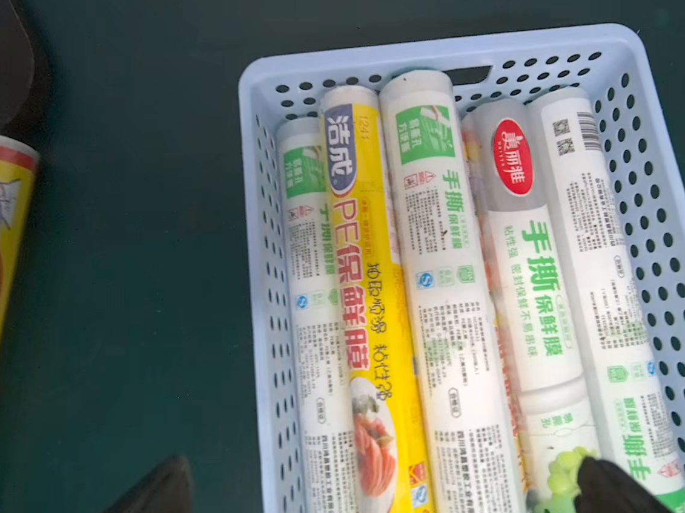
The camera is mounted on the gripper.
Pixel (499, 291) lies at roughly 25 cm from the camera.
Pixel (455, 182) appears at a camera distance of 22 cm.
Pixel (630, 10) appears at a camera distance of 32 cm.
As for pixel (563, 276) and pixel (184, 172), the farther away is pixel (184, 172).
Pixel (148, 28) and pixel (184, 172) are 12 cm apart.
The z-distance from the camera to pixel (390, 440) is 21 cm.
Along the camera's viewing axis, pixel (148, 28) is 35 cm out.
